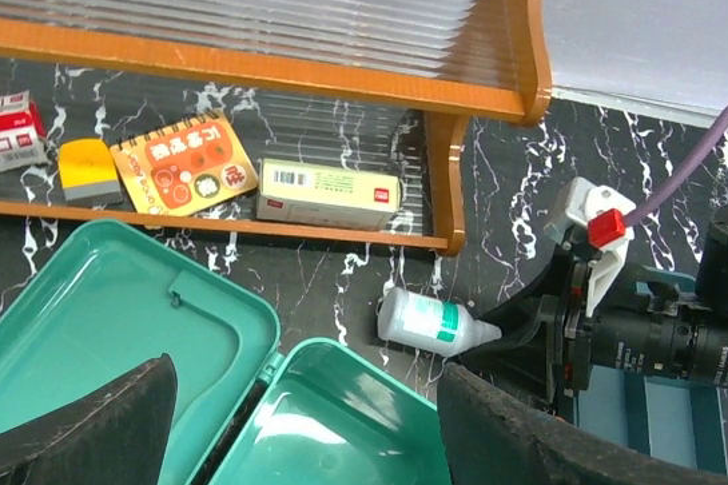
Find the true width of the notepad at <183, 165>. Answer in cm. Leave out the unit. 10.6
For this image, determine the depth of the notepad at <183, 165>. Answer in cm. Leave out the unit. 44.8
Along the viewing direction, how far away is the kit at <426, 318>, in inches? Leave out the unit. 16.7
